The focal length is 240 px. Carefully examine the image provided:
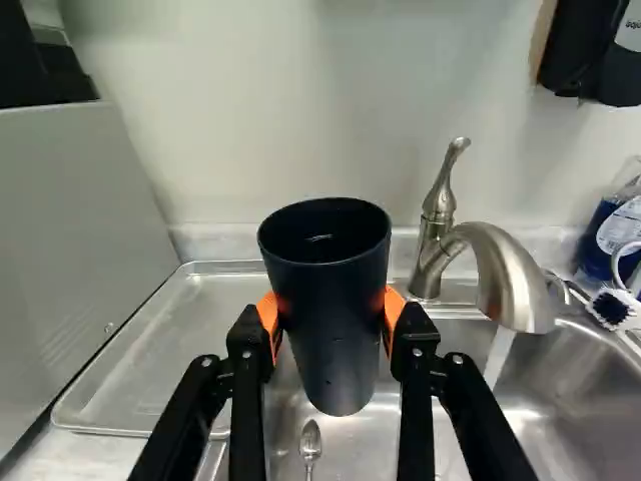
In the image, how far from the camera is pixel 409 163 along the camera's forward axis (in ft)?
1.424

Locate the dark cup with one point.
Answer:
[336,332]

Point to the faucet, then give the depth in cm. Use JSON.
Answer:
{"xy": [491, 261], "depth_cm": 20.1}

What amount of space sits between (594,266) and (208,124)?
754mm

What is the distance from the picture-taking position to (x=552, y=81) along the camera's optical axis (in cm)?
34.5

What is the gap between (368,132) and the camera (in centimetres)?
41.2

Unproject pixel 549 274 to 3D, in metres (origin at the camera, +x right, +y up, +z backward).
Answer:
(0.377, -0.040, -0.408)

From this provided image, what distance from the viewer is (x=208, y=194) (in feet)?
1.594

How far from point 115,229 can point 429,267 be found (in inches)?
18.90

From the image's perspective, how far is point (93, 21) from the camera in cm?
34.6

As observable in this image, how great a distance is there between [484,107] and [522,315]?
0.365 m

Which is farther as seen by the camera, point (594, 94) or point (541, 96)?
point (541, 96)

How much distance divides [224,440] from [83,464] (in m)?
0.150

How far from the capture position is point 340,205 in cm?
14.7

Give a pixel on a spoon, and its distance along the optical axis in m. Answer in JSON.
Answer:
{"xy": [311, 441], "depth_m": 0.423}

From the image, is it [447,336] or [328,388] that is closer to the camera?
[328,388]

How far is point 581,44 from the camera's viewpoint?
290 mm

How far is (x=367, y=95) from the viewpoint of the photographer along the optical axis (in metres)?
0.384

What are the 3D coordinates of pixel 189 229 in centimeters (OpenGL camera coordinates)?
(-29.6, 4.4, -50.5)

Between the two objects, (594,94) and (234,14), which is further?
(234,14)
